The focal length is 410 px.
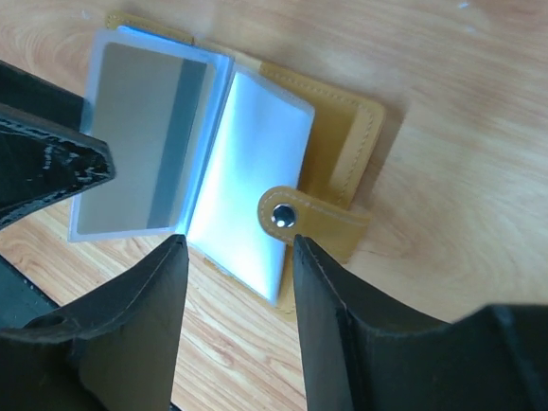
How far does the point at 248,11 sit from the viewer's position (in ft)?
0.596

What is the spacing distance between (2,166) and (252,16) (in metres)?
0.124

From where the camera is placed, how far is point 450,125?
15.9cm

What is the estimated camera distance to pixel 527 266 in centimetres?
15.9

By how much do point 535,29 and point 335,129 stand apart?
7.5 cm

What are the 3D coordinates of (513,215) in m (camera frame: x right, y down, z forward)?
(0.088, 0.004, 0.157)

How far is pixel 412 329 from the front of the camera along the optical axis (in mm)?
69

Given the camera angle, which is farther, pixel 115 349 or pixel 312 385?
pixel 312 385

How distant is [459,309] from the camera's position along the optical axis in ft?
0.563

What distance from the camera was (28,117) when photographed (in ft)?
0.357

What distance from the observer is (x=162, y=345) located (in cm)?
10.5

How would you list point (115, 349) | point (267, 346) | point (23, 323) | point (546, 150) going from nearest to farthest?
point (115, 349), point (546, 150), point (267, 346), point (23, 323)

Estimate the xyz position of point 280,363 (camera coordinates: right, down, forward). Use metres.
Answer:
(0.003, 0.082, 0.214)

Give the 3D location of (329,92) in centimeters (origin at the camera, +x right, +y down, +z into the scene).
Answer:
(2.3, -4.8, 17.4)

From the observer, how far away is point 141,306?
0.084 meters

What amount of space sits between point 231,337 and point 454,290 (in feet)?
0.384

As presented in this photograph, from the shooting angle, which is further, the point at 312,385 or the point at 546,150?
the point at 546,150

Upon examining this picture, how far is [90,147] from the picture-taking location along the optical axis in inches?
4.73

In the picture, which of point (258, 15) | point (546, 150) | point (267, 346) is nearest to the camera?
point (546, 150)

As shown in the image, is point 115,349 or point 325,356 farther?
point 325,356

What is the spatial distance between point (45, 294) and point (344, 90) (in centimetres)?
26.1

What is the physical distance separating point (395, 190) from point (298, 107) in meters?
0.053
